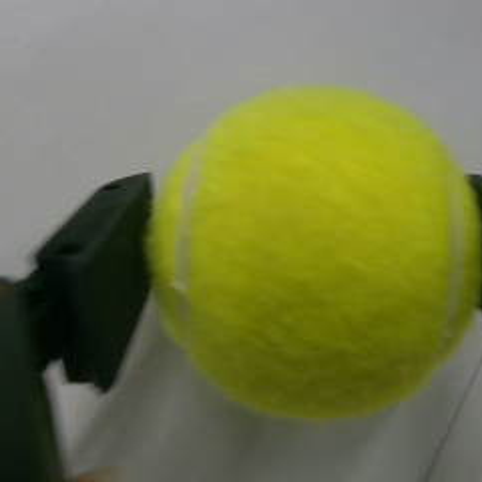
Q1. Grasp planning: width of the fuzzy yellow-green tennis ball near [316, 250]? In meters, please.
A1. Approximately 0.064 meters.

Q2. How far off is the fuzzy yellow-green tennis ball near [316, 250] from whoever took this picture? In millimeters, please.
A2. Approximately 77 millimeters.

